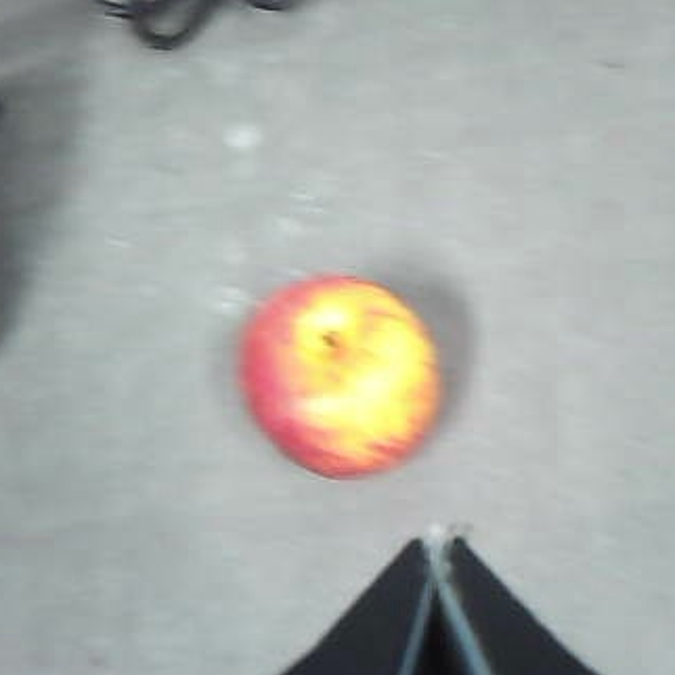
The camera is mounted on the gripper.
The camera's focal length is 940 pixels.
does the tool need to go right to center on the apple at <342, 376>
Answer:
nope
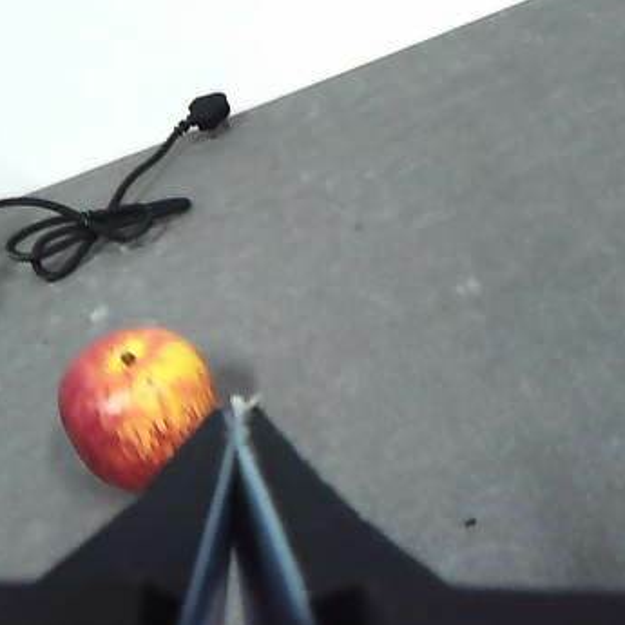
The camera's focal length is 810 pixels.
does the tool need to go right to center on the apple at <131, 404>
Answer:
nope
